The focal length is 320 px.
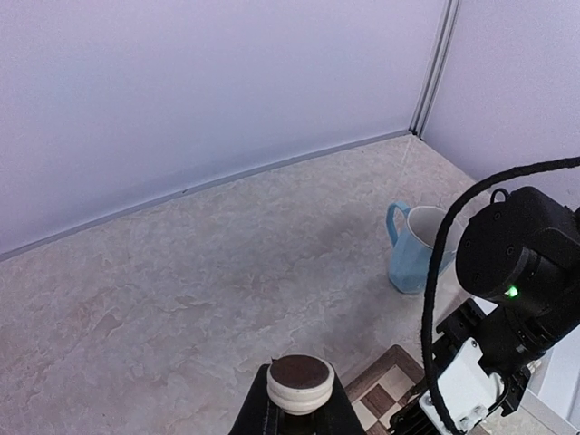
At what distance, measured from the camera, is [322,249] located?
1.578ft

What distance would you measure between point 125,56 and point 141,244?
279 millimetres

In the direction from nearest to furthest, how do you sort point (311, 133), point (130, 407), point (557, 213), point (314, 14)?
point (557, 213) < point (130, 407) < point (314, 14) < point (311, 133)

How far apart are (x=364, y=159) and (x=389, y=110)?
0.593ft

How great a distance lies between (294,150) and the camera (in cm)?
66.6

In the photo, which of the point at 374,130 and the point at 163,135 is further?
the point at 374,130

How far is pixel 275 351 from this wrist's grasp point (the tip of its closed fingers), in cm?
28.8

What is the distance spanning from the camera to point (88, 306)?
367 mm

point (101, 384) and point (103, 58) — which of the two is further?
point (103, 58)

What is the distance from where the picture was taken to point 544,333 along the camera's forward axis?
0.160 m

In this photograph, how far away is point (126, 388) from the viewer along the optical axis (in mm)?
301

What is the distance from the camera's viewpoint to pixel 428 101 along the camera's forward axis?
0.771 metres

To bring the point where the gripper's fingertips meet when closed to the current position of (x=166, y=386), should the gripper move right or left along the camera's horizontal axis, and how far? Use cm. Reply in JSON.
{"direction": "left", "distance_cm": 14.3}

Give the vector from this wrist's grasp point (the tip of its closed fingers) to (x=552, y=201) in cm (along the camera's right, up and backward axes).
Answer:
(14.5, 6.0, -4.3)

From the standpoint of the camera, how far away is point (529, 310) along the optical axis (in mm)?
150

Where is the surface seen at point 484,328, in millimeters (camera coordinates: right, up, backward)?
(150, -86, -207)

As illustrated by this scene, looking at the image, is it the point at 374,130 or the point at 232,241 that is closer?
the point at 232,241

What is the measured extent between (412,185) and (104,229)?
58.5 cm

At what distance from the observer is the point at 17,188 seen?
14.61 inches

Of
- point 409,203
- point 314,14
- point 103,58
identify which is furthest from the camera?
point 409,203

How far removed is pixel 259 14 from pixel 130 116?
0.252 m

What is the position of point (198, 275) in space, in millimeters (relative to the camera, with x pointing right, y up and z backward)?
(-127, -80, -427)

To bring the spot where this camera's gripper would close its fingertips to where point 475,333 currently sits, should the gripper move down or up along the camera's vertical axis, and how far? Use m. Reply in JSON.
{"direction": "down", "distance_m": 0.041}

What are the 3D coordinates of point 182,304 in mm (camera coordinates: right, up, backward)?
(-142, -114, -392)

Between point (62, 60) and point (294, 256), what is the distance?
0.435m

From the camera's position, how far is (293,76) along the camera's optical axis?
54.0cm

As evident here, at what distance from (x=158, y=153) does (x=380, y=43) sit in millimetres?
490
